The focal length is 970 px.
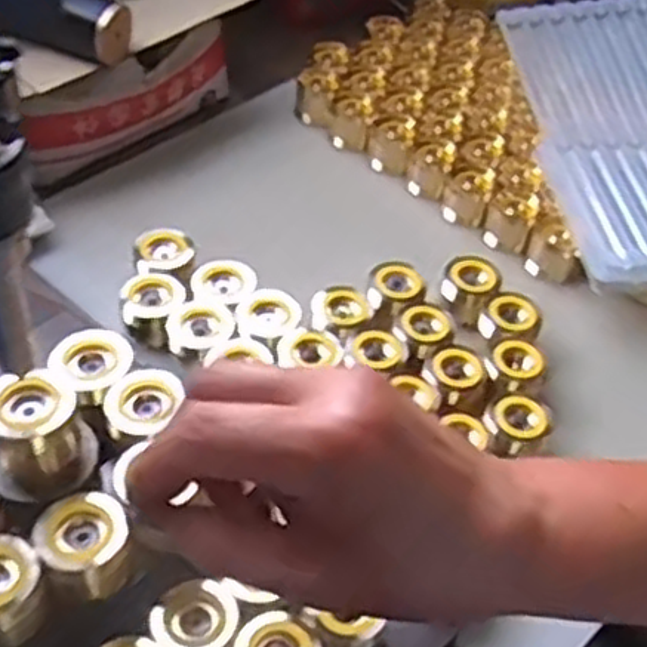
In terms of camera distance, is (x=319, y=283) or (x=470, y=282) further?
(x=319, y=283)

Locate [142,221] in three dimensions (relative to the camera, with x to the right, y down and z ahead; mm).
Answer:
(-167, -95, 905)

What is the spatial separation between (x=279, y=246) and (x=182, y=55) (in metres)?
0.183

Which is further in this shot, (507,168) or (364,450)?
(507,168)

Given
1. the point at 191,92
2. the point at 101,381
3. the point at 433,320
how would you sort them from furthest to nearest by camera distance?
the point at 191,92 > the point at 433,320 > the point at 101,381

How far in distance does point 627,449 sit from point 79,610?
1.159ft

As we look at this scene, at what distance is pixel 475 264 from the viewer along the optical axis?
26.97 inches

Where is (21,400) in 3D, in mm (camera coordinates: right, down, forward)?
(-137, 35, 443)

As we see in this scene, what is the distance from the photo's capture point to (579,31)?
2.789 feet

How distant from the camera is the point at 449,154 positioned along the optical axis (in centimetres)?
78.2

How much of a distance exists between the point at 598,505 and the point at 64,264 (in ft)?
1.670

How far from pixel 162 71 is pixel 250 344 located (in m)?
0.264

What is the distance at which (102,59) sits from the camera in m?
0.700

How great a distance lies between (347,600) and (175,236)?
42.5cm

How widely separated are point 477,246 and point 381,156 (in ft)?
0.378

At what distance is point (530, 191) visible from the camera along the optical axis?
2.470ft

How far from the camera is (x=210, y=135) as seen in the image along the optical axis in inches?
34.30

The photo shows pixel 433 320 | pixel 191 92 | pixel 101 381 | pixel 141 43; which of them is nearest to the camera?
pixel 101 381

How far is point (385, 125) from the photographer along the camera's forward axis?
79.9cm

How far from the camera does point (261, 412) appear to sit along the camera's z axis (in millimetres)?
293

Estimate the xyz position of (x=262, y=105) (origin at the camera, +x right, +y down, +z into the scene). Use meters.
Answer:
(-0.053, -0.190, 0.851)

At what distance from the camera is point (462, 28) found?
0.911m

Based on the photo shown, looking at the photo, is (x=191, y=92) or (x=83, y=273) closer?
(x=83, y=273)
